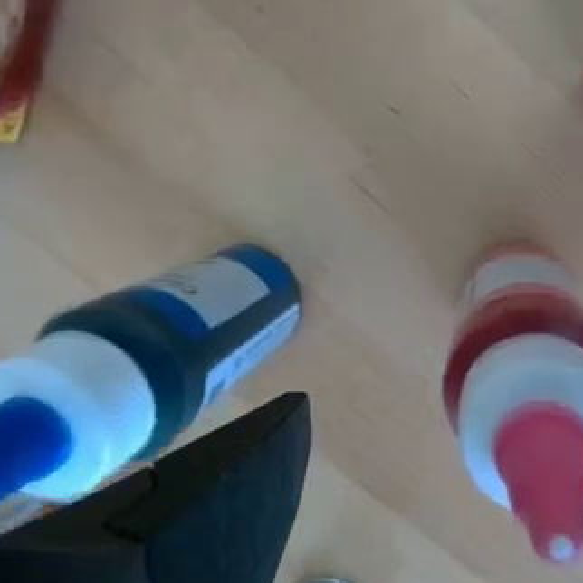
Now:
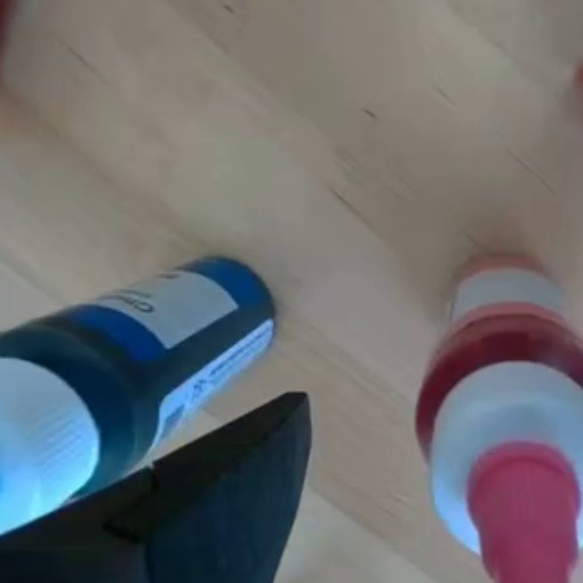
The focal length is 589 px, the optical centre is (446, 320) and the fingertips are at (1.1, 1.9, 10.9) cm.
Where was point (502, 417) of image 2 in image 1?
[524, 381]
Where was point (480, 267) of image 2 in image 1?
[497, 254]
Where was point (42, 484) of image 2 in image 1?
[111, 443]
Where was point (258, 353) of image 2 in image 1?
[285, 336]
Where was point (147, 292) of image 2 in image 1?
[190, 276]
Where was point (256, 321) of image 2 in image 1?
[285, 305]
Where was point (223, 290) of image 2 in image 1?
[256, 276]
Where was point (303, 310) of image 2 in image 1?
[327, 296]
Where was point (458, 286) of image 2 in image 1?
[476, 272]
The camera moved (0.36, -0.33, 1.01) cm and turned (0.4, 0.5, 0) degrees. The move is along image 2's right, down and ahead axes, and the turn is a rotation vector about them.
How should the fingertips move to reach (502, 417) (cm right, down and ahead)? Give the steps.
Same point in image 1: (524, 381)
Lens distortion: small
Corrected for the turn = (524, 381) rotated by (-0.4, -0.5, 0) degrees = (519, 385)
Parallax in y = 385 - 417 = -32 px
Pixels from centre = 385 - 320 = 65 px
Depth = (focal length · move down - pixels from centre · move ahead) / parallax = (589 · (-0.33) - 65 · 1.01) / (-32) = (-194.37 - 65.65) / (-32) = -260.02 / (-32) = 8.1 cm
Right of the camera = (x - centre x) · depth / focal length = (502 - 446) · 8.1 / 589 = 0.8 cm
Down from the camera = (y - centre y) · depth / focal length = (417 - 320) · 8.1 / 589 = 1.3 cm
Offset = (right, down, depth) - fingertips = (0.8, 1.3, 8.1) - (1.1, 1.9, 10.9) = (-0.3, -0.6, -2.8) cm
Between the fingers? maybe
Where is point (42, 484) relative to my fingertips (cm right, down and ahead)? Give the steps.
Same point in image 1: (111, 443)
Lens distortion: small
Corrected for the turn = (111, 443) rotated by (-0.4, -0.5, 0) degrees = (104, 448)
Parallax in x = 104 - 42 = 62 px
Pixels from centre = 104 - 446 = -342 px
Depth = (focal length · move right - pixels from centre · move ahead) / parallax = (589 · 0.36 - (-342) · 1.01) / 62 = (212.04 - (-345.42)) / 62 = 557.46 / 62 = 9.0 cm
Right of the camera = (x - centre x) · depth / focal length = (42 - 446) · 9.0 / 589 = -6.2 cm
Down from the camera = (y - centre y) · depth / focal length = (484 - 320) · 9.0 / 589 = 2.5 cm
Offset = (right, down, depth) - fingertips = (-6.2, 2.5, 9.0) - (1.1, 1.9, 10.9) = (-7.3, 0.6, -1.9) cm
Between the fingers? no
